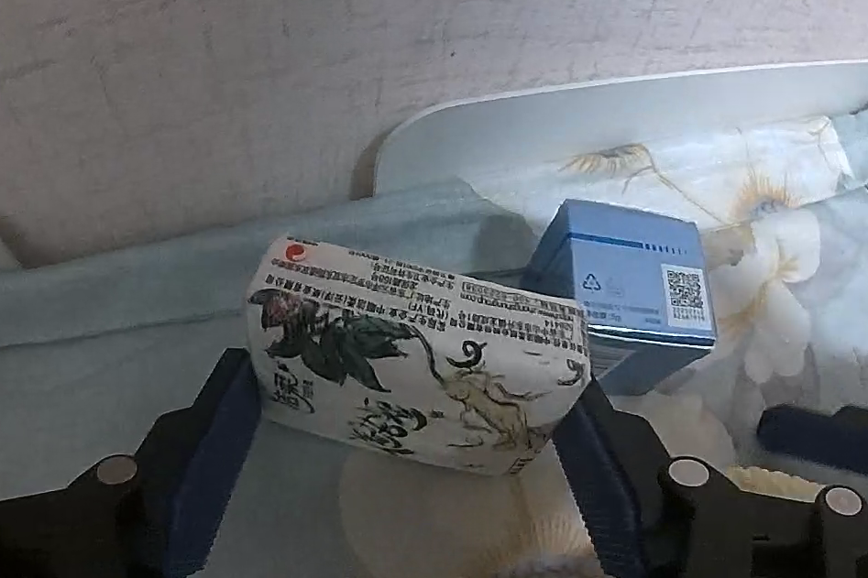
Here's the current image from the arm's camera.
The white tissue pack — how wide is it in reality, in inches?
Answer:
2.4
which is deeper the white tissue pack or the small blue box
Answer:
small blue box
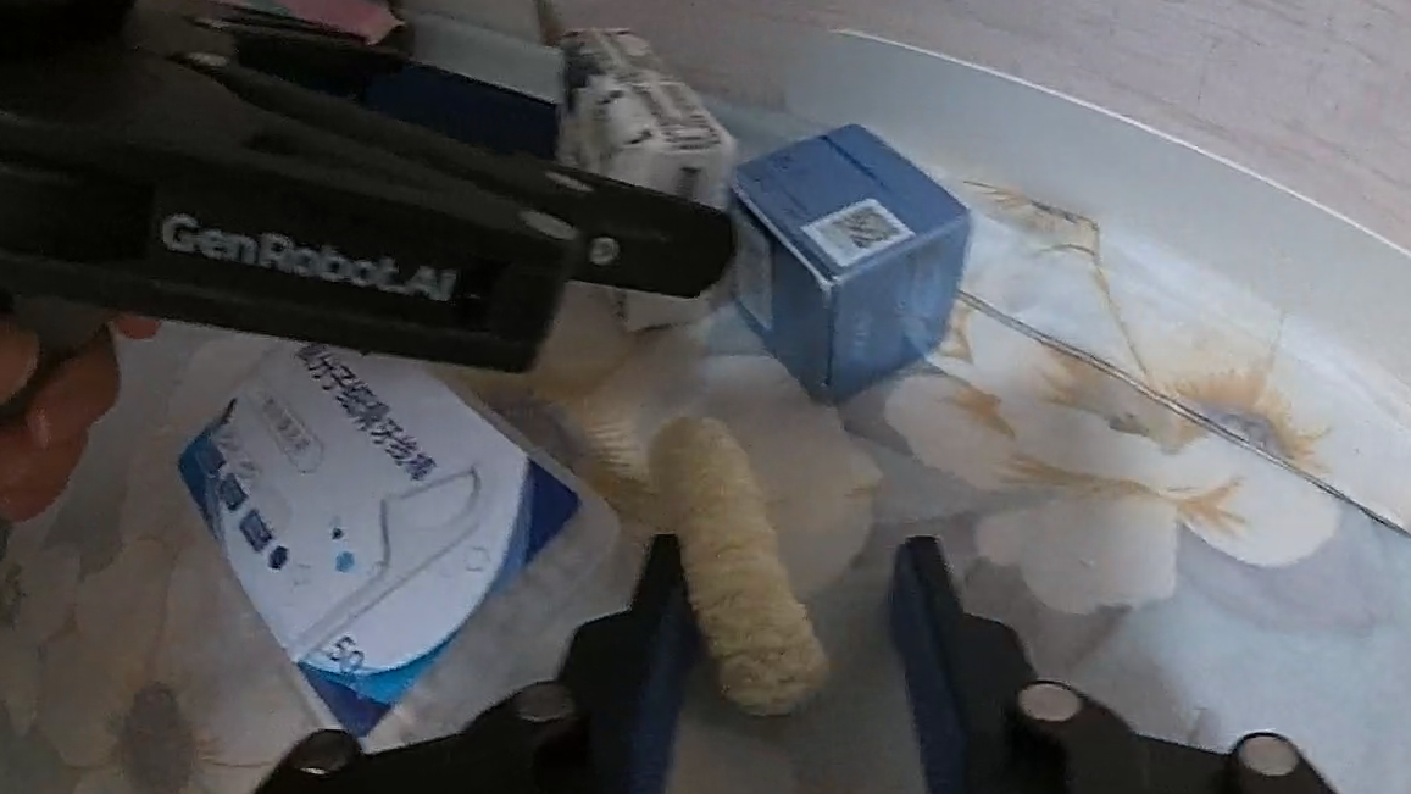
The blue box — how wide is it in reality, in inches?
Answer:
2.2
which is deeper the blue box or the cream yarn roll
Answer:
blue box
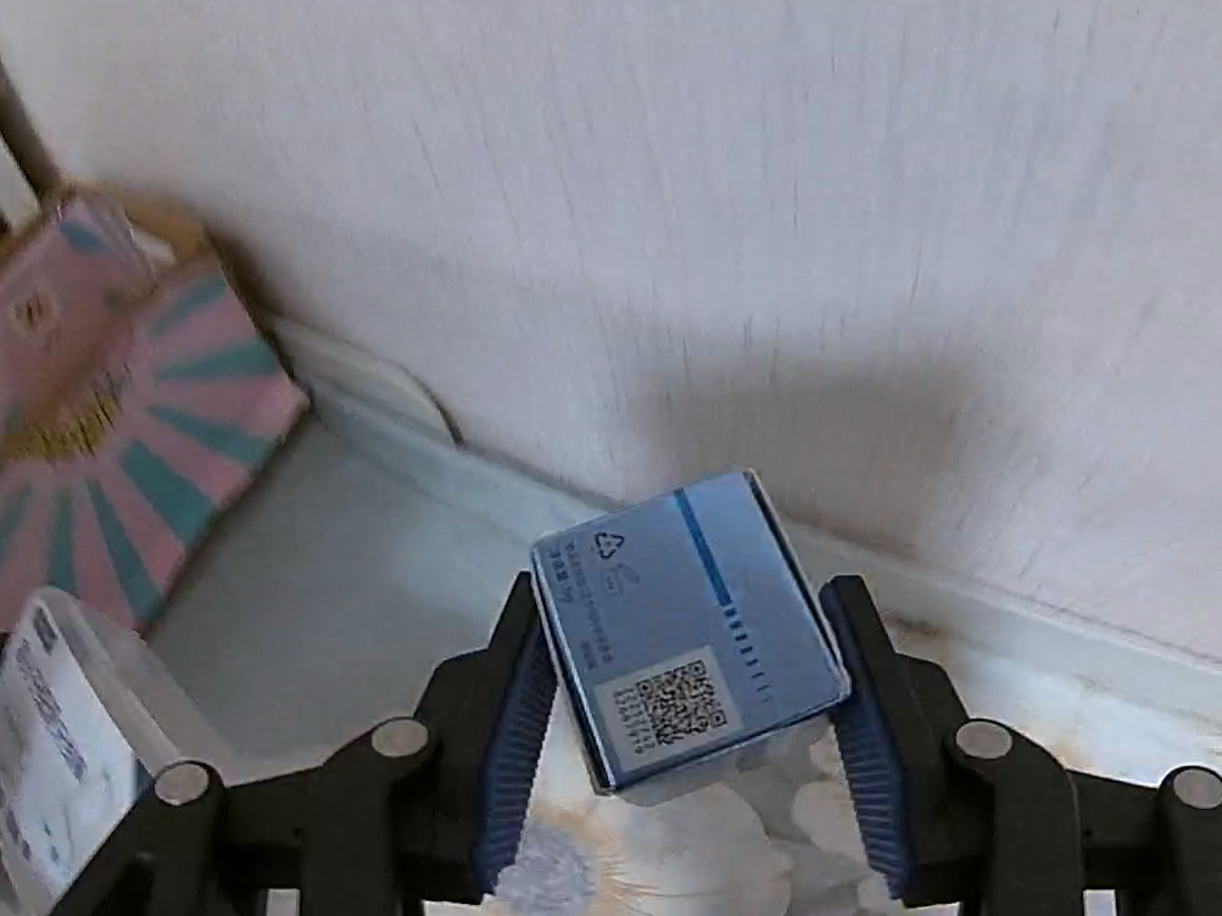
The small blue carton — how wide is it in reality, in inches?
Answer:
1.4
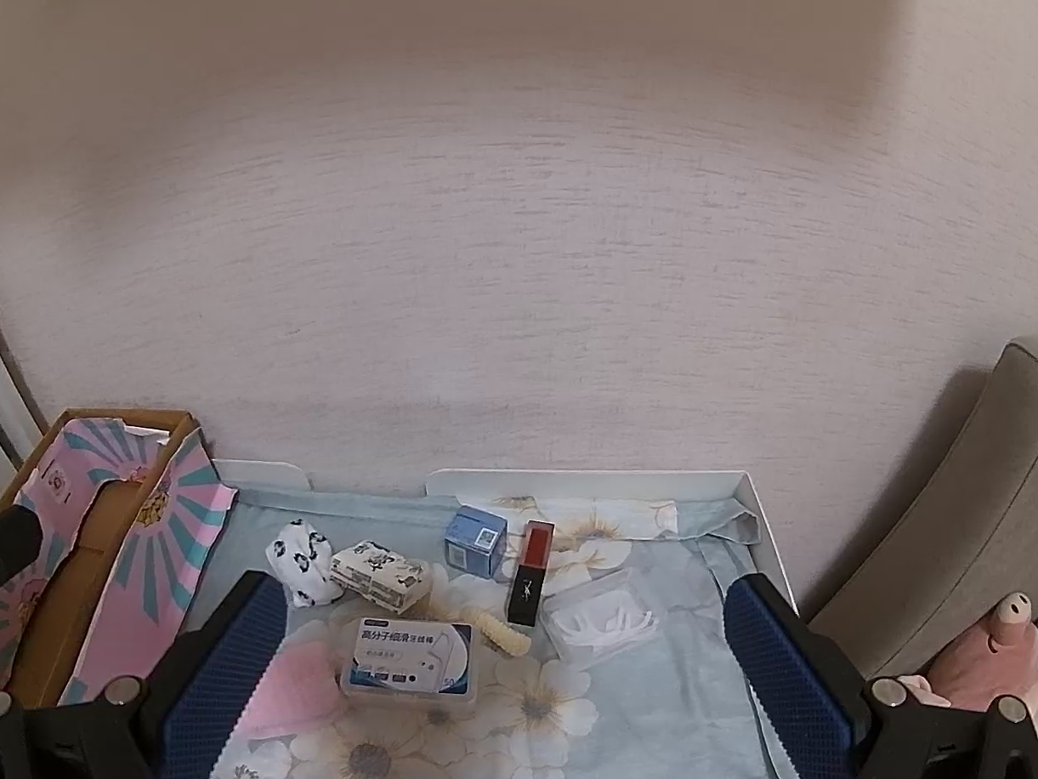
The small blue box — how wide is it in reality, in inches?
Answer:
1.7
